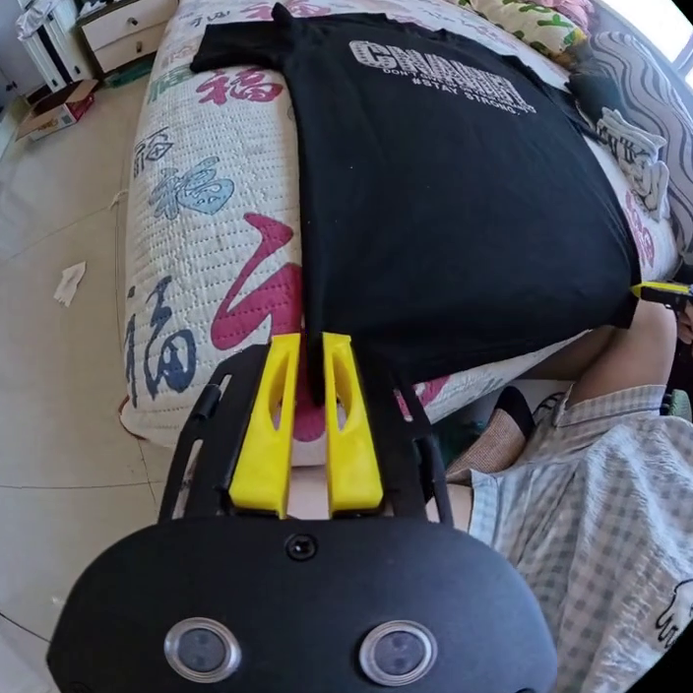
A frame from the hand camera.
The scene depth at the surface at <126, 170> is 0.615m.
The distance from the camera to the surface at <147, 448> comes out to 0.549m.
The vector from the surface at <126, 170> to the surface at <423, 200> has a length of 1.007m.
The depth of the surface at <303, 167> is 0.202m.
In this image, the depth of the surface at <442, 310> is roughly 0.203m.
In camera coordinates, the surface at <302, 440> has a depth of 0.179m.
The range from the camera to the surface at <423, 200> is 0.223m.
